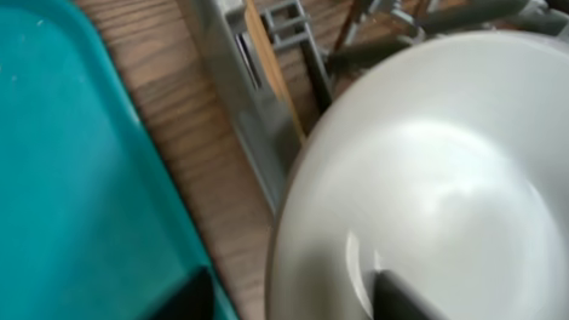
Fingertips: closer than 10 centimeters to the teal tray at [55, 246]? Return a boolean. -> False
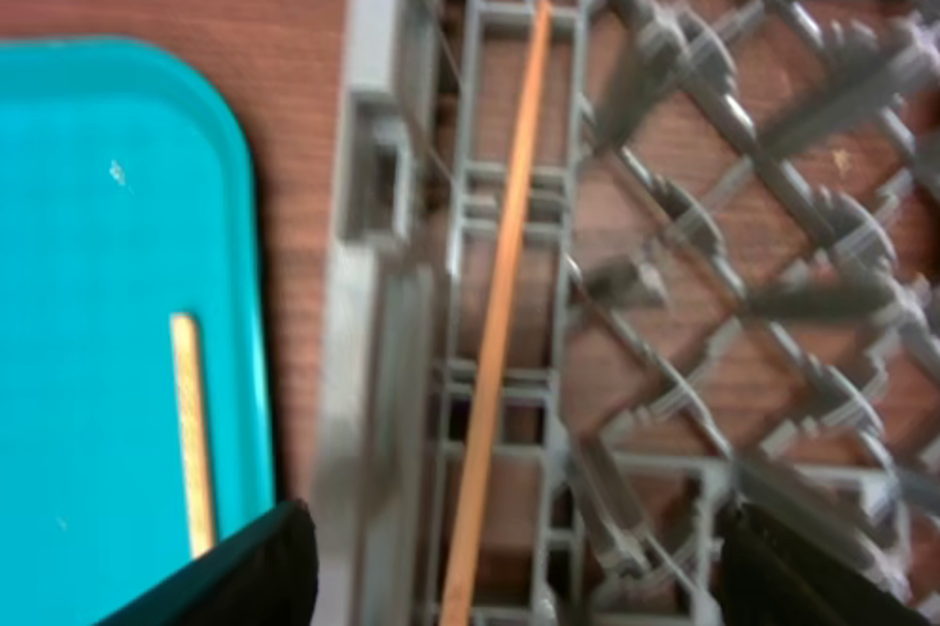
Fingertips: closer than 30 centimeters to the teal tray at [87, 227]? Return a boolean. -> True
